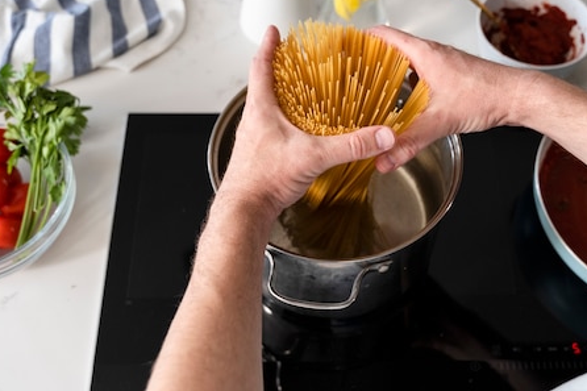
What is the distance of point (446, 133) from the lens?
2.35 feet

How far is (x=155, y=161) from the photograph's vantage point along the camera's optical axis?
0.94 m

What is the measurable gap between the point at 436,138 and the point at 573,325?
283 mm

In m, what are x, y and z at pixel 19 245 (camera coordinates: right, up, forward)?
(-0.30, -0.06, 0.84)

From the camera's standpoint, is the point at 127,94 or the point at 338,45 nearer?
the point at 338,45

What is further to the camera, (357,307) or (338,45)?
(357,307)

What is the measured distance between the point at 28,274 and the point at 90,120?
22cm

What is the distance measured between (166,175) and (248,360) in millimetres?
422

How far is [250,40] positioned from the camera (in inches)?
40.7

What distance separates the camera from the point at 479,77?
2.27 feet

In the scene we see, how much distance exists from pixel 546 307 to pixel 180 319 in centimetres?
45

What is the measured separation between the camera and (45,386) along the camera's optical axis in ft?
2.56

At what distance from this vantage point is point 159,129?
967 mm

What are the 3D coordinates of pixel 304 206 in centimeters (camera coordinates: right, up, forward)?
(1, -1, 82)

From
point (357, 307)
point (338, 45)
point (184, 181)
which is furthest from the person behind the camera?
point (184, 181)

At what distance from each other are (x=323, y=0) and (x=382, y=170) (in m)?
0.45

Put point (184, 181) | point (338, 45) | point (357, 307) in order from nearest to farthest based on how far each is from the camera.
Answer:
point (338, 45) < point (357, 307) < point (184, 181)

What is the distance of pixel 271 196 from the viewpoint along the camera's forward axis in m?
0.65

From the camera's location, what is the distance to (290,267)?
27.5 inches

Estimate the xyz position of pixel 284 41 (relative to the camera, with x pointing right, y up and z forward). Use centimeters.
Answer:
(-1, 14, 69)

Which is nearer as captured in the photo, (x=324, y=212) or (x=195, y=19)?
(x=324, y=212)

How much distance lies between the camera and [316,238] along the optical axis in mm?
826

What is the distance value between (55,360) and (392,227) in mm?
401
